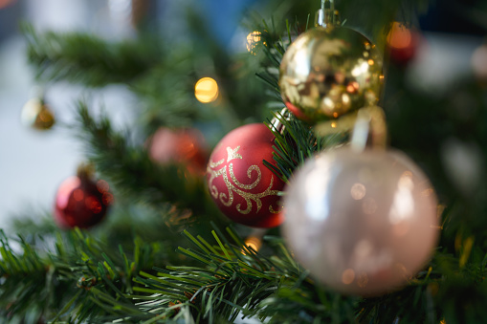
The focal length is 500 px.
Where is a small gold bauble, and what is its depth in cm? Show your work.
Position in the image: (330, 74)
Endpoints: (280, 91), (381, 56)
Span in the image = √((381 - 280)² + (91 - 56)²) = 107 px
Physical span ≈ 5.2 cm
Depth = focal length · physical span / span in the image = 500 · 5.2 / 107 = 24.3 cm
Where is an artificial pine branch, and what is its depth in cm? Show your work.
Position in the image: (143, 172)
Endpoints: (79, 128), (221, 220)
Span in the image = √((221 - 79)² + (220 - 128)²) = 169 px
Physical span ≈ 13.3 cm
Depth = focal length · physical span / span in the image = 500 · 13.3 / 169 = 39.3 cm
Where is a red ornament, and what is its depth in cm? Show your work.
Position in the image: (246, 177)
Endpoints: (237, 128), (254, 226)
Span in the image = √((254 - 237)² + (226 - 128)²) = 99 px
Physical span ≈ 5.7 cm
Depth = focal length · physical span / span in the image = 500 · 5.7 / 99 = 28.8 cm
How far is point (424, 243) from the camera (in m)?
0.208
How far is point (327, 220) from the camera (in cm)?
20.4
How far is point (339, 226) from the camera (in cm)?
20.3
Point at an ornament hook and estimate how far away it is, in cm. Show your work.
Position in the image: (369, 129)
Endpoints: (361, 151), (377, 106)
Span in the image = √((377 - 361)² + (151 - 106)²) = 48 px
Physical span ≈ 2.2 cm
Depth = focal length · physical span / span in the image = 500 · 2.2 / 48 = 22.9 cm
